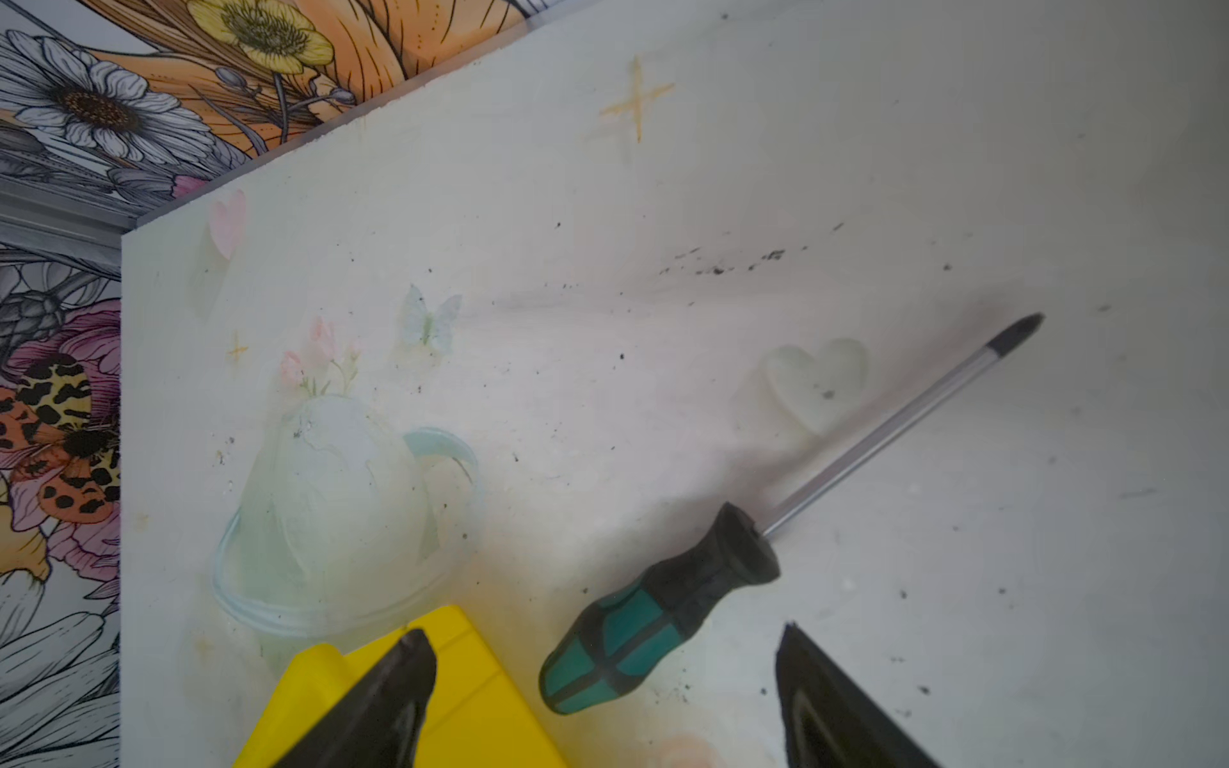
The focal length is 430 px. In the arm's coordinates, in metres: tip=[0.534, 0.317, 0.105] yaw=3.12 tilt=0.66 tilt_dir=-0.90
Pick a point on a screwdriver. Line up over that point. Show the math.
Screwdriver: at (664, 612)
Going straight down, the gripper lands at: (685, 553)
Error right in the image ≈ -0.005 m
Error up in the image ≈ -0.017 m
Image right, in the arm's axes = (cos(yaw), sin(yaw)) = (cos(3.12), sin(3.12)) = (-1.000, 0.022)
Image up, in the arm's axes = (-sin(yaw), cos(yaw)) = (-0.022, -1.000)
Move = error right · image right + error up · image up = -0.005 · (-1.000, 0.022) + (-0.017) · (-0.022, -1.000) = (0.005, 0.017) m
Goal = tip + move = (0.534, 0.317) + (0.005, 0.017) = (0.539, 0.334) m
Length of the move = √(0.005² + 0.017²) = 0.018 m
Lined up before moving (within 0.02 m)? 0.018 < 0.02, so yes
